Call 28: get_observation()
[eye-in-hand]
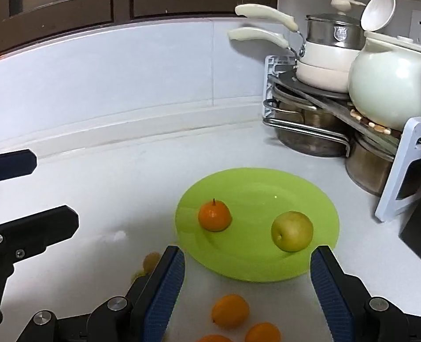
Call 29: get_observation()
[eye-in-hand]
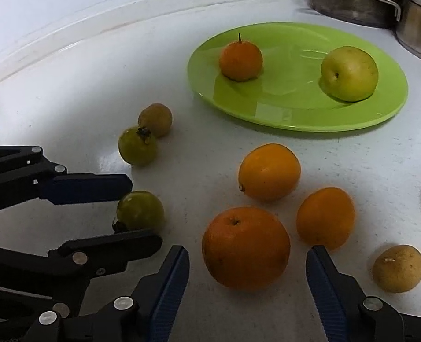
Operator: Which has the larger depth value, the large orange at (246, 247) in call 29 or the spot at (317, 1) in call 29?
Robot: The spot at (317, 1) in call 29.
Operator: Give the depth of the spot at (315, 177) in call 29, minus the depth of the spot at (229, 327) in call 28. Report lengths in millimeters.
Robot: -58 mm.
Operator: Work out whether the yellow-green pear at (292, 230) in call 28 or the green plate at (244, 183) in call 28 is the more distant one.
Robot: The green plate.
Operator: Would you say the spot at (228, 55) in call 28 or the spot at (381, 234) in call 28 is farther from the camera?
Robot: The spot at (228, 55) in call 28.
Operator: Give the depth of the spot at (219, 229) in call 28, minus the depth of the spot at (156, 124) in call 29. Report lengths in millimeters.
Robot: 136 mm.
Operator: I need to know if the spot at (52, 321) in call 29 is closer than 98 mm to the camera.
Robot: Yes.
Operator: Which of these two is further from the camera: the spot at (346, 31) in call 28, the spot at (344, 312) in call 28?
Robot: The spot at (346, 31) in call 28.
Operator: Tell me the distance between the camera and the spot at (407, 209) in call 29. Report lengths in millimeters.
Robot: Around 142 mm.
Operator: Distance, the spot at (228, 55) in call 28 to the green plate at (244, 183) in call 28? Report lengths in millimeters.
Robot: Around 317 mm.
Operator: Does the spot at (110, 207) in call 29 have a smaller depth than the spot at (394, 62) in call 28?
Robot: Yes.
